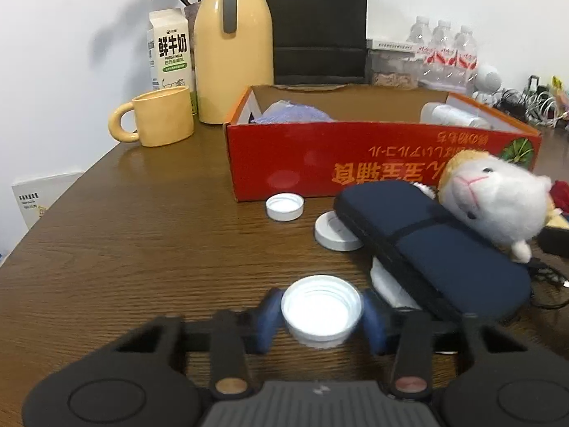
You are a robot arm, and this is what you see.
Q1. Hit the white bottle at (451,115) from its left side, as seen in the image: would it move toward the picture's middle?
[1] no [2] yes
A1. 1

Q2. Were the yellow flask and the plush hamster swapped, would the camera then see the yellow flask to the left or right of the plush hamster?
[1] right [2] left
A2. 1

Q3. From the camera's view, which of left or right makes the statement 'the white bottle at (451,115) lies to the ___ of the yellow mug' untrue?
[1] right [2] left
A3. 2

Q4. A box must be placed so both the white cap at (322,312) and the yellow flask are to its left in the image. Which one should it sit just beside, the white cap at (322,312) or the yellow flask?
[1] the yellow flask [2] the white cap
A4. 2

